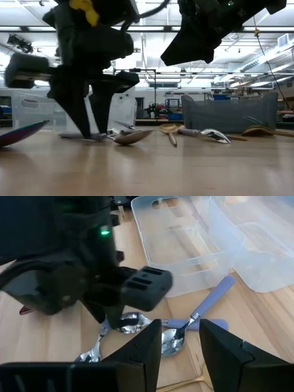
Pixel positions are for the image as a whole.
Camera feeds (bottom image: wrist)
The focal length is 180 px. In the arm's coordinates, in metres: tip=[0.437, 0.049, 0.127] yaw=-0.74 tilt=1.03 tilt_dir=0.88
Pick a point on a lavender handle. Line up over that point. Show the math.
Lavender handle: at (203, 307)
Spot straight below the gripper: (183, 379)
Error right in the picture ≈ 0.035 m
Error up in the picture ≈ 0.100 m
Picture right, in the arm's axes = (cos(yaw), sin(yaw)) = (cos(-0.74), sin(-0.74)) = (0.738, -0.674)
Picture up, in the arm's axes = (-sin(yaw), cos(yaw)) = (0.674, 0.738)
Move = error right · picture right + error up · picture up = 0.035 · (0.738, -0.674) + 0.100 · (0.674, 0.738) = (0.093, 0.050) m
Goal = tip + move = (0.437, 0.049) + (0.093, 0.050) = (0.530, 0.099) m
Distance to move = √(0.093² + 0.050²) = 0.106 m
Lined up to begin with (within 0.02 m)? 0.106 ≥ 0.02, so no
